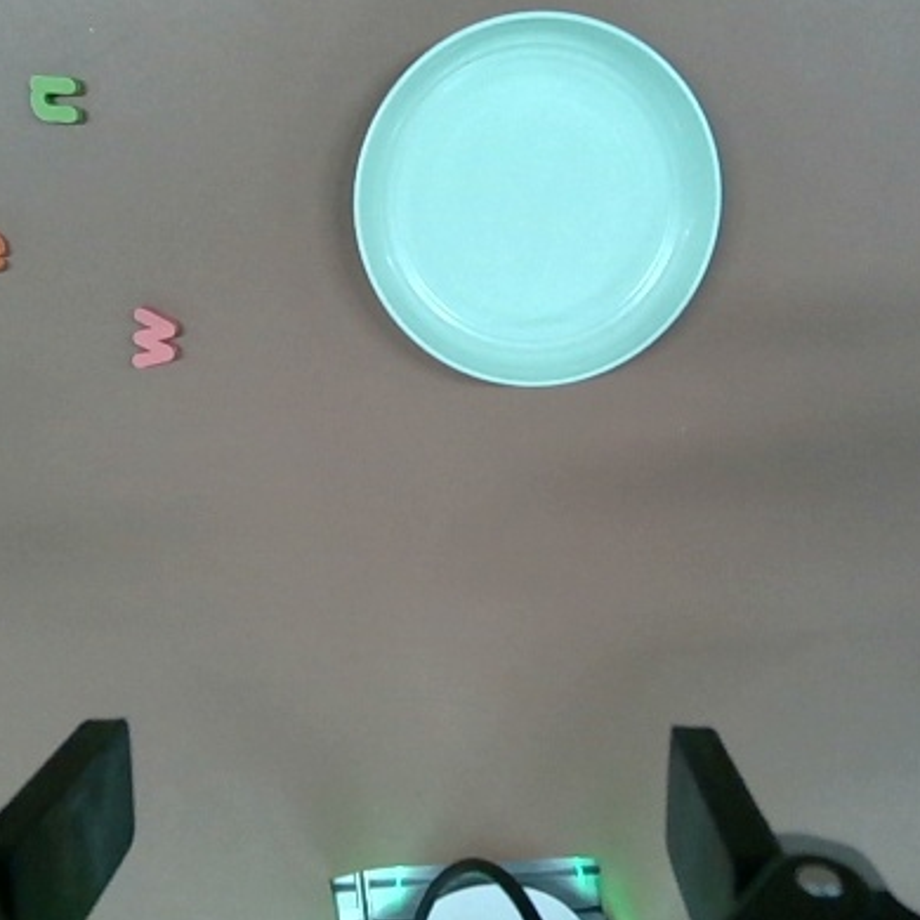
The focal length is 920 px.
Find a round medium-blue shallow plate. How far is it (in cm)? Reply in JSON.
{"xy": [539, 187], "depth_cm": 50.5}
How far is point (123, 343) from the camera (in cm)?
53.3
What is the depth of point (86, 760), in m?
0.133
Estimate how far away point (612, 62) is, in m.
0.478
